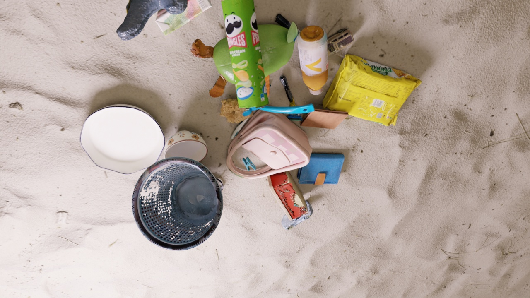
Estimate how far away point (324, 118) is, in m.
1.020
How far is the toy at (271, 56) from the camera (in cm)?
89.0
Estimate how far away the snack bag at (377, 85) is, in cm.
102.4
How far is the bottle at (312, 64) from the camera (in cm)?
92.9
